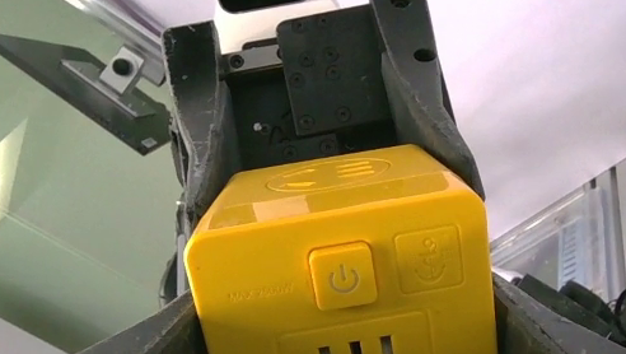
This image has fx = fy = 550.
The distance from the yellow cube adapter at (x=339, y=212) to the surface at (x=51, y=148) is 1.499 m.
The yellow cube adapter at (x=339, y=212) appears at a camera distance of 0.102 m.
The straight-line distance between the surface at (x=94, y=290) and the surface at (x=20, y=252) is 0.252 m.
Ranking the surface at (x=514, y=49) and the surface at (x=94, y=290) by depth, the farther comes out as the surface at (x=94, y=290).
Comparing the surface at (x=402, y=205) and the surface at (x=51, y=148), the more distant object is the surface at (x=51, y=148).
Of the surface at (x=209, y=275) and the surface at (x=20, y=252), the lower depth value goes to the surface at (x=209, y=275).
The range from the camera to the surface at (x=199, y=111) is 0.188 m.
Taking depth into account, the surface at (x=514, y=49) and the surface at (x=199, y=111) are 0.517 m apart.
